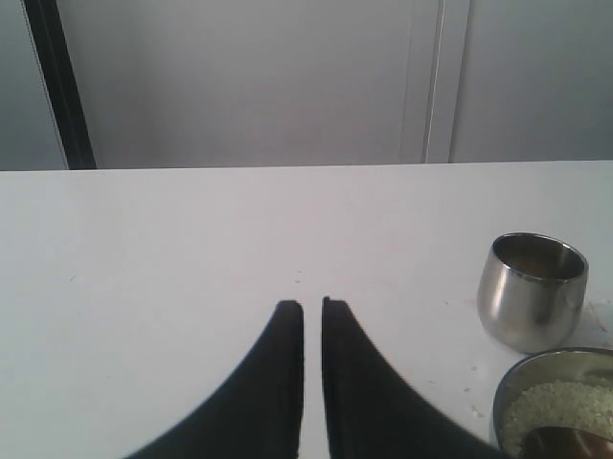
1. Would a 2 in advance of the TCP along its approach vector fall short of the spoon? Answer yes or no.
yes
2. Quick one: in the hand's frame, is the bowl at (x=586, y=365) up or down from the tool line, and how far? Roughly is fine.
down: 6 in
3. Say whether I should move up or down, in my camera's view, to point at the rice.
down
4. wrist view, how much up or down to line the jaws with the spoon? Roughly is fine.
down: 7 in
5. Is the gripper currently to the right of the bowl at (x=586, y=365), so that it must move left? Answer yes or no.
no
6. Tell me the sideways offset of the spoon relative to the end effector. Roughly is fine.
right: 6 in
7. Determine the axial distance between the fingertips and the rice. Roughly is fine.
6 in
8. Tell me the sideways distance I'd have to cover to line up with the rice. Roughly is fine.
right: 7 in
